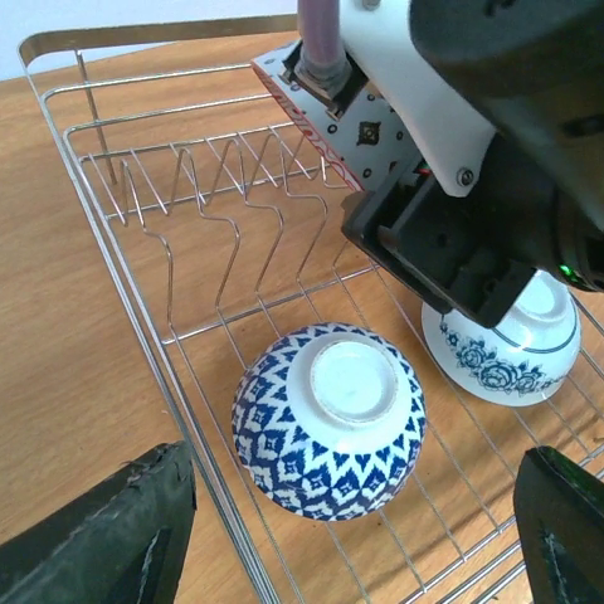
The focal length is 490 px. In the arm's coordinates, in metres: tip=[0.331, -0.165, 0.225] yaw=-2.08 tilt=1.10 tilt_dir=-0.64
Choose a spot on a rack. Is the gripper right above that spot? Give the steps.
Rack: pixel (210, 201)
Going straight down, the gripper lands at: (261, 587)
Offset right in the picture ≈ -0.075 m
Offset up in the picture ≈ 0.273 m
Picture right, in the arm's axes = (cos(yaw), sin(yaw)) = (cos(-2.08), sin(-2.08)) = (-0.487, -0.873)
Picture up, in the arm's axes = (-sin(yaw), cos(yaw)) = (0.873, -0.487)
Move = offset right × picture right + offset up × picture up = -0.075 × (-0.487, -0.873) + 0.273 × (0.873, -0.487) = (0.275, -0.067) m
Goal = tip + move = (0.331, -0.165) + (0.275, -0.067) = (0.606, -0.232) m
Length of the move = √(0.275² + (-0.067)²) = 0.283 m
Lined up (within 0.02 m)? 0.283 ≥ 0.02, so no
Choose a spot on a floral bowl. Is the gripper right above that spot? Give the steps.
Floral bowl: pixel (515, 364)
Going straight down, the gripper lands at: (261, 587)
Offset right in the picture ≈ 0.140 m
Offset up in the picture ≈ 0.122 m
Picture right, in the arm's axes = (cos(yaw), sin(yaw)) = (cos(-2.08), sin(-2.08)) = (-0.487, -0.873)
Picture up, in the arm's axes = (-sin(yaw), cos(yaw)) = (0.873, -0.487)
Move = offset right × picture right + offset up × picture up = 0.140 × (-0.487, -0.873) + 0.122 × (0.873, -0.487) = (0.038, -0.182) m
Goal = tip + move = (0.331, -0.165) + (0.038, -0.182) = (0.369, -0.347) m
Length of the move = √(0.038² + (-0.182)²) = 0.186 m
Lined up (within 0.02 m)? 0.186 ≥ 0.02, so no
